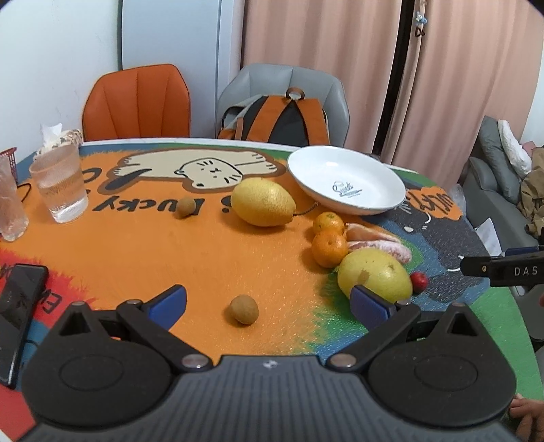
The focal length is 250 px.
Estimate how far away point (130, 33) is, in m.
0.77
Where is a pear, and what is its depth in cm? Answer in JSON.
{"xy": [264, 202], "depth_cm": 29.9}
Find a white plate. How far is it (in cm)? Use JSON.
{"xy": [347, 185], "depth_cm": 43.4}
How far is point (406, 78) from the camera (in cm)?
124.3
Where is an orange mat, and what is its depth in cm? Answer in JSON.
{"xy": [136, 244], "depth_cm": 29.0}
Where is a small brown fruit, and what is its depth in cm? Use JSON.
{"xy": [243, 309], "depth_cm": 22.0}
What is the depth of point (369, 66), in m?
1.25
